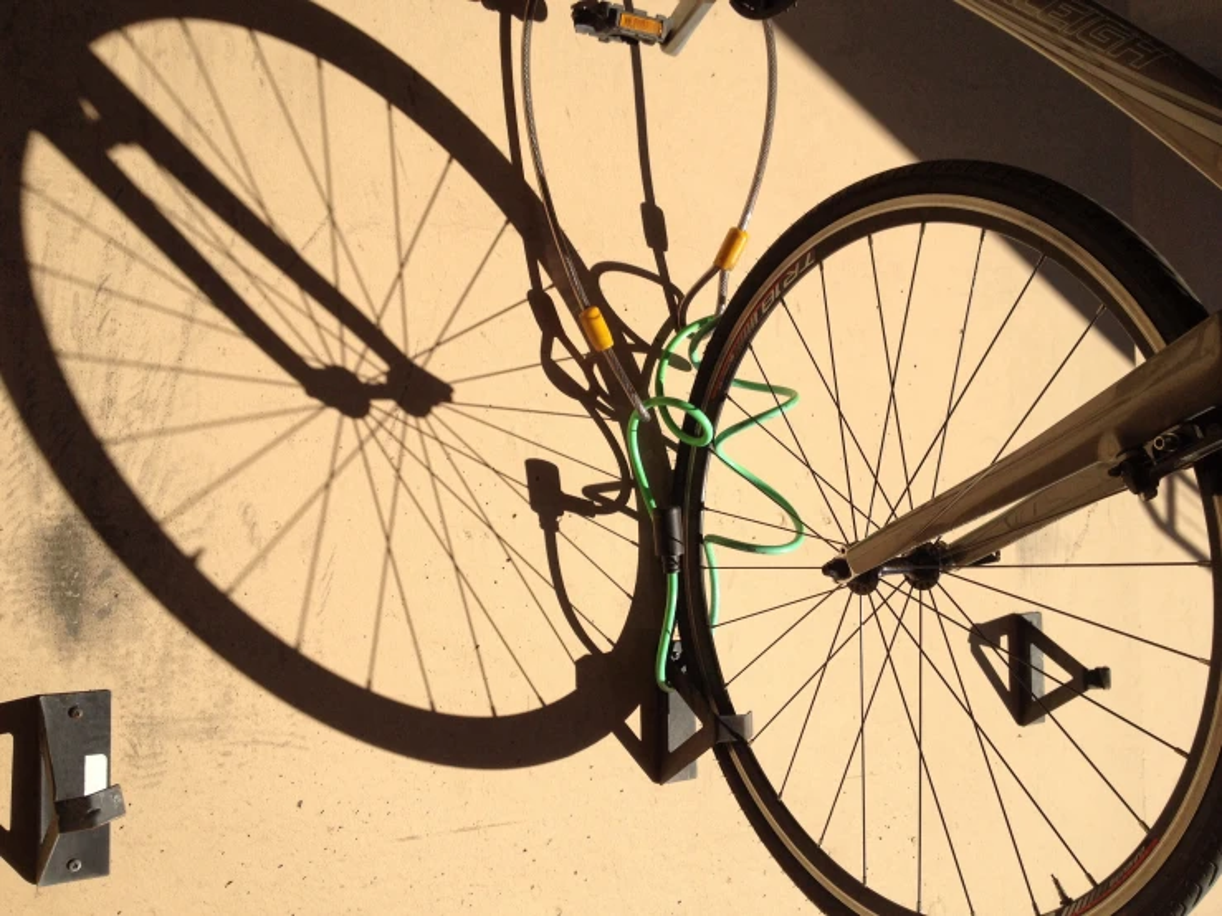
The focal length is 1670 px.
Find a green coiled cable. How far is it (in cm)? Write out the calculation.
Location: (730, 462)
Endpoints: (670, 690), (710, 316)
Apparent span = √((710 − 670)² + (690 − 316)²) = 376 px
Physical span ≈ 31.8 cm
Depth = focal length × physical span ÷ apparent span = 1670 × 31.8 ÷ 376 = 141.2 cm
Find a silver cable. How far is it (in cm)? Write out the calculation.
Location: (761, 156)
Endpoints: (721, 311), (771, 20)
Apparent span = √((771 − 721)² + (311 − 20)²) = 295 px
Physical span ≈ 25.4 cm
Depth = focal length × physical span ÷ apparent span = 1670 × 25.4 ÷ 295 = 143.8 cm
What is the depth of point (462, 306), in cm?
137.1
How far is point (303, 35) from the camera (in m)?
1.320
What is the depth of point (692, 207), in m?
1.493
